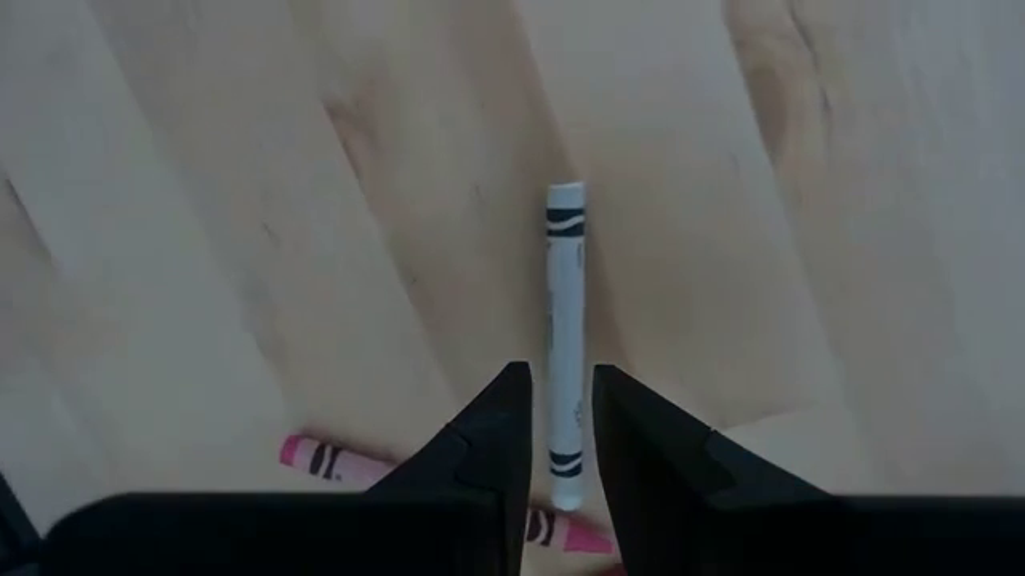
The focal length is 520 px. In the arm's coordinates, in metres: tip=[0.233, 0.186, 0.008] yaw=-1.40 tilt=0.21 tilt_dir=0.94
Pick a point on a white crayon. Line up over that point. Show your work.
White crayon: pixel (562, 336)
Where the gripper would land: (571, 349)
Error right in the picture ≈ -0.002 m
Error up in the picture ≈ 0.003 m
Picture right, in the arm's axes = (cos(yaw), sin(yaw)) = (cos(-1.40), sin(-1.40)) = (0.170, -0.985)
Picture up, in the arm's axes = (-sin(yaw), cos(yaw)) = (0.985, 0.170)
Move = error right * picture right + error up * picture up = -0.002 * (0.170, -0.985) + 0.003 * (0.985, 0.170) = (0.003, 0.002) m
New position = tip + move = (0.233, 0.186) + (0.003, 0.002) = (0.236, 0.188) m
Distance to move = sqrt(0.003^2 + 0.002^2) = 0.004 m
Lined up before moving (within 0.02 m)? 0.004 < 0.02, so yes
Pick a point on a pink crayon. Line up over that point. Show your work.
Pink crayon: pixel (337, 466)
Where the gripper would land: (571, 349)
Error right in the picture ≈ -0.062 m
Error up in the picture ≈ -0.035 m
Picture right, in the arm's axes = (cos(yaw), sin(yaw)) = (cos(-1.40), sin(-1.40)) = (0.170, -0.985)
Picture up, in the arm's axes = (-sin(yaw), cos(yaw)) = (0.985, 0.170)
Move = error right * picture right + error up * picture up = -0.062 * (0.170, -0.985) + (-0.035) * (0.985, 0.170) = (-0.045, 0.055) m
New position = tip + move = (0.233, 0.186) + (-0.045, 0.055) = (0.188, 0.241) m
Distance to move = sqrt((-0.045)^2 + 0.055^2) = 0.071 m
Lined up before moving (within 0.02 m)? 0.071 >= 0.02, so no
